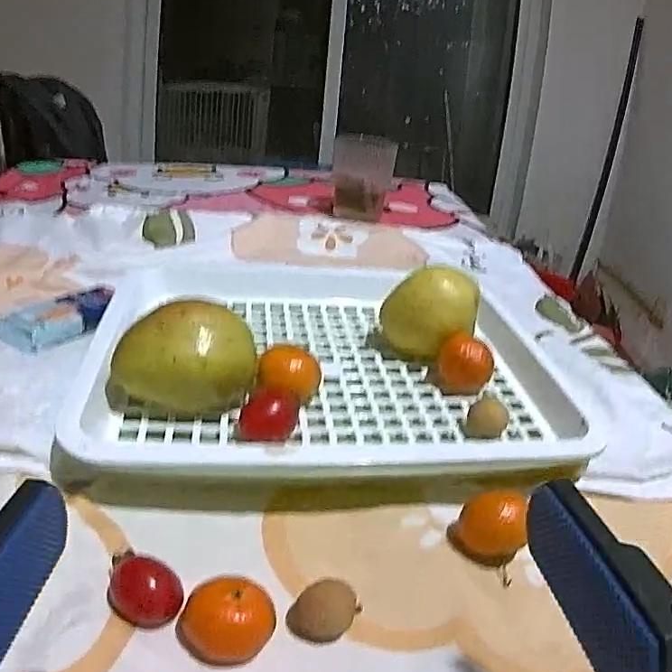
The large green fruit @ (185, 359) is smaller than the orange @ (225, 624) in real life: false or true? false
Is pulling the large green fruit @ (185, 359) to the left in the photo a way to move it away from the blue packet @ (40, 326)? no
If a robot that mixes up left and right were told to grab the one on the left in this view, which of the blue packet @ (40, 326) or the large green fruit @ (185, 359) would it grab? the large green fruit
Dragging both straight at the camera, does the orange @ (225, 624) reach it before the large green fruit @ (185, 359)? yes
Raising the minimum range of a depth filter until one of the blue packet @ (40, 326) or the orange @ (225, 624) is dropped, which goes first? the orange
